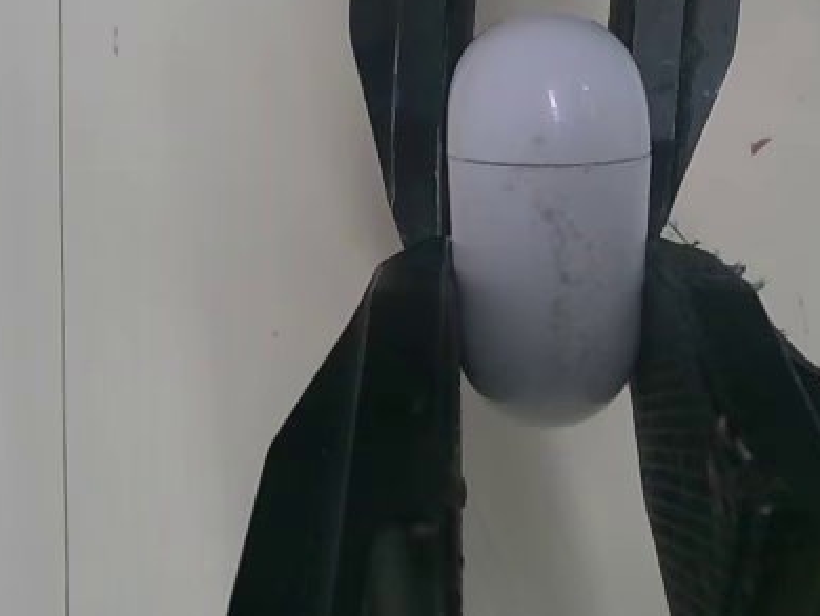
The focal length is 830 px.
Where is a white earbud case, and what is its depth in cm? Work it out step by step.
Pixel: (545, 242)
Opposite edges: (549, 17), (549, 425)
Span in pixels = 425 - 17 = 408 px
True span ≈ 4.3 cm
Depth = focal length × true span / span in pixels = 830 × 4.3 / 408 = 8.7 cm
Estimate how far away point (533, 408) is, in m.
0.086
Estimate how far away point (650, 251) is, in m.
0.086
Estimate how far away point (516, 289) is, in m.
0.081
